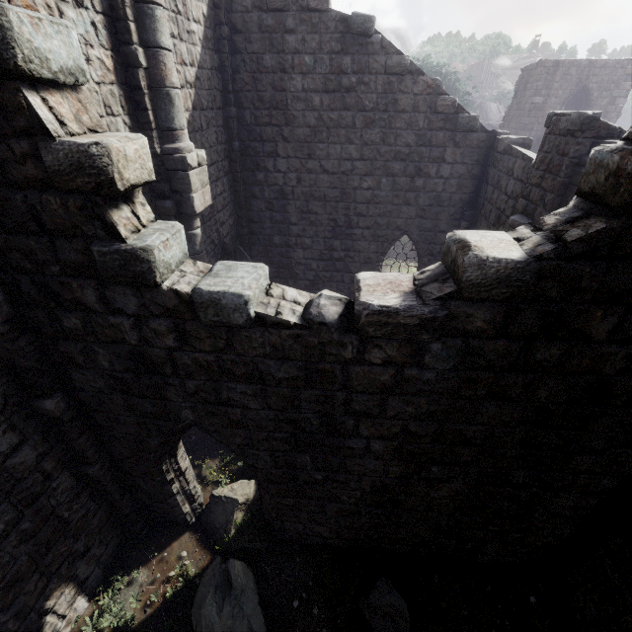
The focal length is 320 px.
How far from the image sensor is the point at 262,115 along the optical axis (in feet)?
34.7

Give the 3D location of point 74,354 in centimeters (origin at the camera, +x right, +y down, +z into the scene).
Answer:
(-328, 52, 430)

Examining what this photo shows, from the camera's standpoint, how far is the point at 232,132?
35.1 feet

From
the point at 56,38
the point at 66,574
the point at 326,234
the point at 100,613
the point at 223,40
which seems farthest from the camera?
the point at 326,234

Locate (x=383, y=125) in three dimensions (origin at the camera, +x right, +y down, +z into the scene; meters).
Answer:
(2.22, -6.23, 10.36)

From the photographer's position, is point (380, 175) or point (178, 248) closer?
point (178, 248)

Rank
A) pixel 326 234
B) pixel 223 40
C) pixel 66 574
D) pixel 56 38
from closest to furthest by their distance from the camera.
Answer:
pixel 56 38
pixel 66 574
pixel 223 40
pixel 326 234

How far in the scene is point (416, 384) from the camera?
395cm

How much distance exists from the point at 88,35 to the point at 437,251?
37.3 feet

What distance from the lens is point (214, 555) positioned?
6.70 m

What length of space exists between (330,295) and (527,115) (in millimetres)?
28738

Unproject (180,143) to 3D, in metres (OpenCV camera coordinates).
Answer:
(-2.94, -3.73, 6.84)

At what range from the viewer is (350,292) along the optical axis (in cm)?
1378

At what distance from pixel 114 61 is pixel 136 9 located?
3.44ft

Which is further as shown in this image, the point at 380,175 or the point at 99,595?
the point at 380,175

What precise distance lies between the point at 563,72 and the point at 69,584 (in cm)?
3406

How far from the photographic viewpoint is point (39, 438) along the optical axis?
4.69 m

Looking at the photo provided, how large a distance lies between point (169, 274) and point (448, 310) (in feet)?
10.4

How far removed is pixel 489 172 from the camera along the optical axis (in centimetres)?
1036

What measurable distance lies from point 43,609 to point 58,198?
6261 mm

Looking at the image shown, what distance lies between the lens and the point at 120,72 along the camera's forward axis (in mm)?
5824

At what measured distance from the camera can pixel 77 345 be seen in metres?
4.20

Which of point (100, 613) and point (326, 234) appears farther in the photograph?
point (326, 234)
